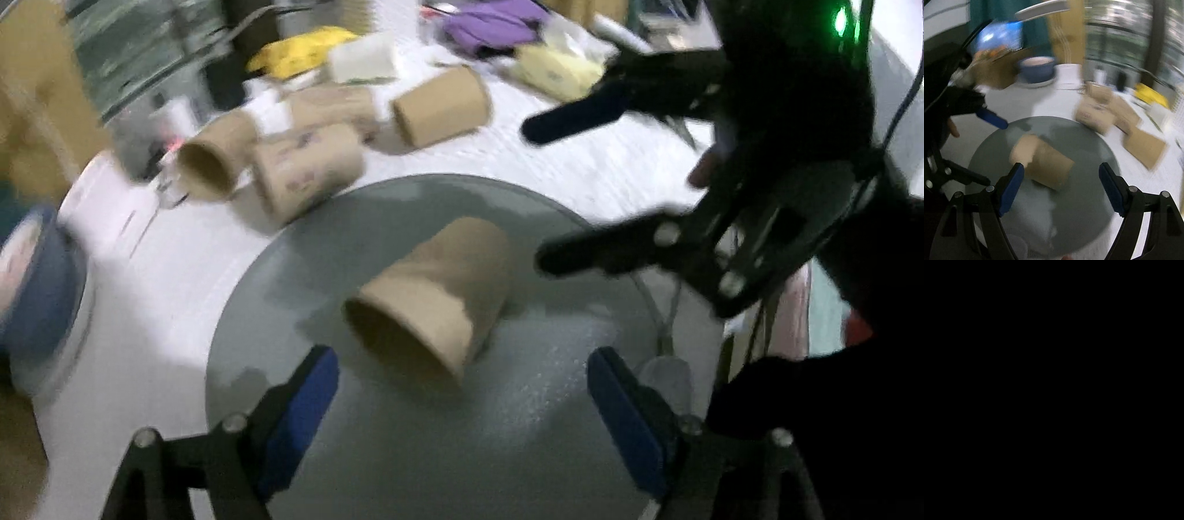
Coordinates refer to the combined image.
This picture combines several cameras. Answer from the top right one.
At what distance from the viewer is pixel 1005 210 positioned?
0.06 metres

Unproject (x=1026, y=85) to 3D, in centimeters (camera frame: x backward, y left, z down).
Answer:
(-43.6, 10.5, -16.9)

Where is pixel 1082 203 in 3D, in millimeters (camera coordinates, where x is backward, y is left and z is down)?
(-166, -44, 118)

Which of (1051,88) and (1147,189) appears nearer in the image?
(1147,189)

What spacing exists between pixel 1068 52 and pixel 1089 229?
0.51 meters

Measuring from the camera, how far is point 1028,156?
0.15 meters

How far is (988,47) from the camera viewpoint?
0.40 metres

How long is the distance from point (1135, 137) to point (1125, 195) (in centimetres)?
17.9

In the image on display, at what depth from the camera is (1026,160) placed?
155 millimetres

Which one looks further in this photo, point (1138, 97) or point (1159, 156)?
point (1138, 97)

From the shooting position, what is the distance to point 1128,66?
0.42m

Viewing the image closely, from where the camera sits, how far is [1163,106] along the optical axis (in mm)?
250

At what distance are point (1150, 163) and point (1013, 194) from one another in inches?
8.94

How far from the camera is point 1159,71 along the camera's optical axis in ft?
0.99

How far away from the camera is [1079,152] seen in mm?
238

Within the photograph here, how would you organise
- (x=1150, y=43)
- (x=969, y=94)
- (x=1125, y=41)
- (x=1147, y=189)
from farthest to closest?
(x=1125, y=41) → (x=1150, y=43) → (x=1147, y=189) → (x=969, y=94)

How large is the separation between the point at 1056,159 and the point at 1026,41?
22.77 inches
